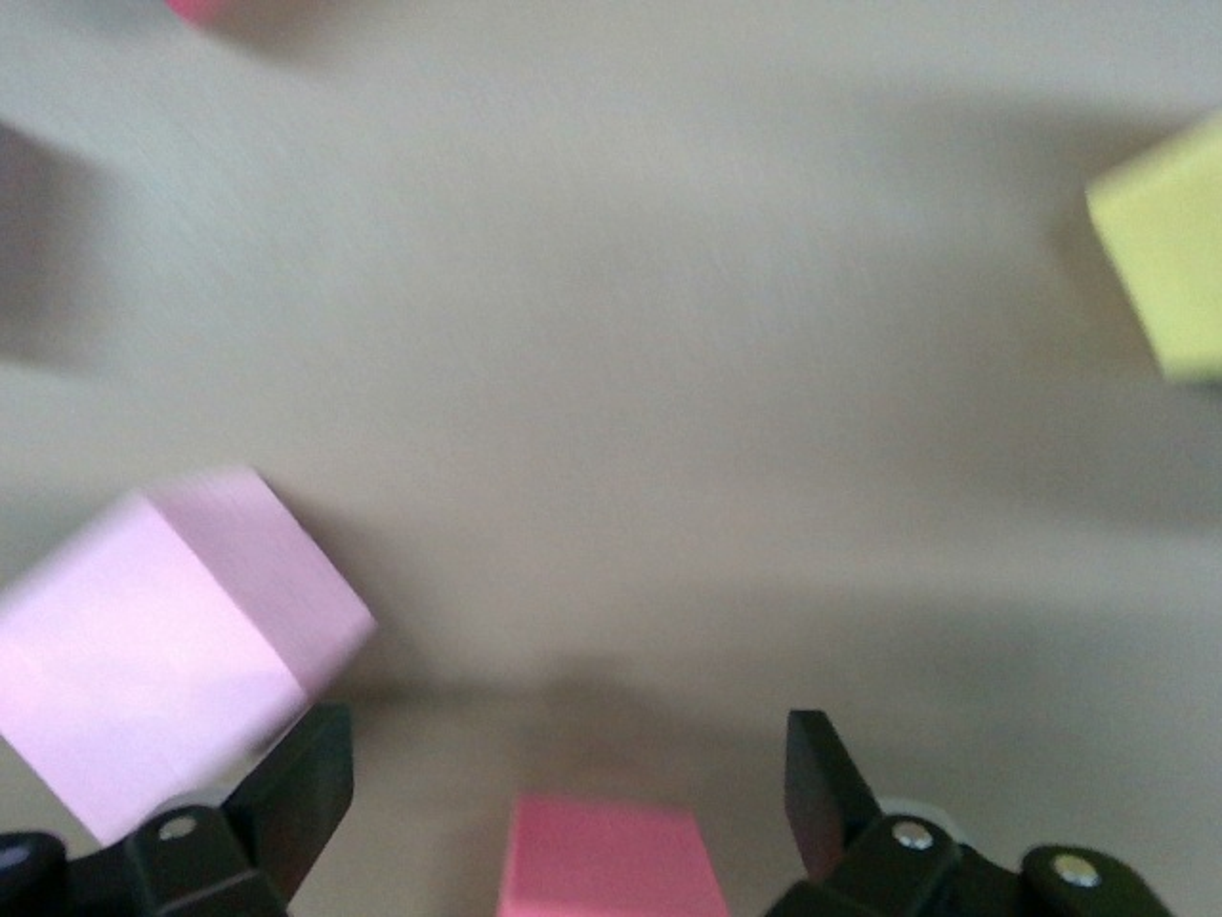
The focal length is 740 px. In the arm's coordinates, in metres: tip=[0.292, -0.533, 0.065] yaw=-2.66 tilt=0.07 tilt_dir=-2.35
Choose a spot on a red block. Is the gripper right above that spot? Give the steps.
Red block: pixel (610, 860)
Going straight down, the gripper lands at: (569, 645)
Gap right in the picture ≈ 0.010 m
Gap up in the picture ≈ -0.054 m
Picture right, in the arm's axes = (cos(yaw), sin(yaw)) = (cos(-2.66), sin(-2.66)) = (-0.886, -0.463)
Picture up, in the arm's axes = (-sin(yaw), cos(yaw)) = (0.463, -0.886)
Move = gap right * picture right + gap up * picture up = 0.010 * (-0.886, -0.463) + (-0.054) * (0.463, -0.886) = (-0.034, 0.043) m
Goal = tip + move = (0.292, -0.533) + (-0.034, 0.043) = (0.258, -0.490) m
Distance to move = sqrt((-0.034)^2 + 0.043^2) = 0.055 m
Lined up (within 0.02 m)? 0.055 >= 0.02, so no
